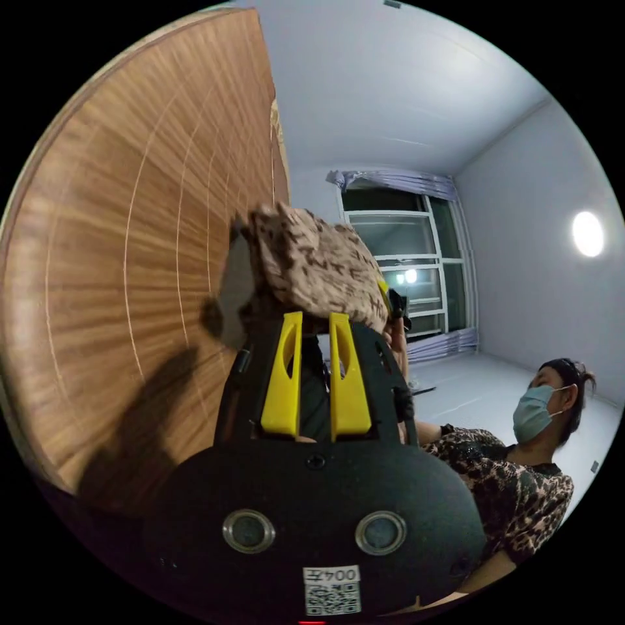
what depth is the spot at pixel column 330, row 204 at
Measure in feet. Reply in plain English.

The camera depth at the spot at pixel column 330, row 204 is 9.2 ft.

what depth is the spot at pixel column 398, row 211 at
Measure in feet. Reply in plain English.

The camera depth at the spot at pixel column 398, row 211 is 9.4 ft.

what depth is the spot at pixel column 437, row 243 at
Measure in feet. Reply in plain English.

The camera depth at the spot at pixel column 437, row 243 is 9.4 ft.

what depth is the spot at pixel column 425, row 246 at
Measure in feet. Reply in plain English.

The camera depth at the spot at pixel column 425, row 246 is 9.7 ft.

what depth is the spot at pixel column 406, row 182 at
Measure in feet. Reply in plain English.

The camera depth at the spot at pixel column 406, row 182 is 8.7 ft.

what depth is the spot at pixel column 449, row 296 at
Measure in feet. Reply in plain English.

The camera depth at the spot at pixel column 449, row 296 is 9.9 ft.

